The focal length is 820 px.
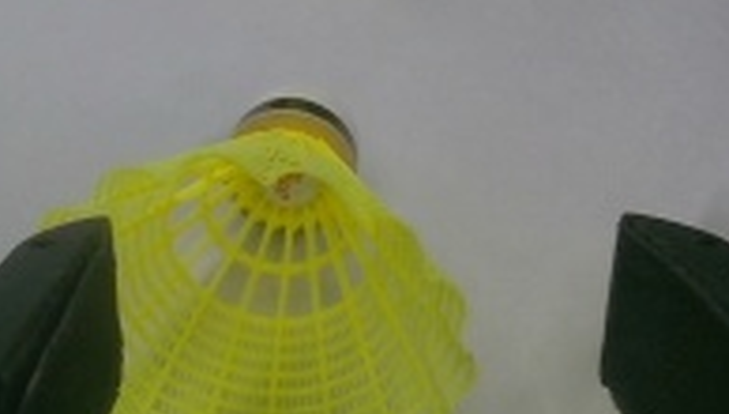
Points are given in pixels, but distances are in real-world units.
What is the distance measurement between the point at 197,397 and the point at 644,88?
149 mm

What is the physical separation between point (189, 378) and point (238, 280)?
0.022 m

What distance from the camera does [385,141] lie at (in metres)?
0.198

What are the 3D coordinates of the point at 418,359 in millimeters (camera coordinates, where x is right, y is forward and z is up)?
(8, 130, -24)

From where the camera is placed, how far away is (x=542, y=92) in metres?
0.219

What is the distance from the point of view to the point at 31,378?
0.067 meters

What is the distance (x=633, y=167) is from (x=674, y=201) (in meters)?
0.013

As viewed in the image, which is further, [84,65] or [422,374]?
[84,65]

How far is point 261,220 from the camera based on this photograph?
16.4cm

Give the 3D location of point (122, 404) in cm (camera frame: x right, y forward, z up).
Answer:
(-4.2, 13.6, -3.4)

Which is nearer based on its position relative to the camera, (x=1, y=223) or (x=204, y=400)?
(x=204, y=400)

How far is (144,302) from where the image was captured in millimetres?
142

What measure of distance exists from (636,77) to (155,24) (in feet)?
0.428

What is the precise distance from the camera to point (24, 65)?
19.5 centimetres

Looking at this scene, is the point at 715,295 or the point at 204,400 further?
the point at 204,400

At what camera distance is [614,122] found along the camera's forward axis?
216 millimetres

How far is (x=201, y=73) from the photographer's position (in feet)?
0.666

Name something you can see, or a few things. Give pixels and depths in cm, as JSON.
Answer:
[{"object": "yellow skirt", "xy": [283, 336], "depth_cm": 15.1}]
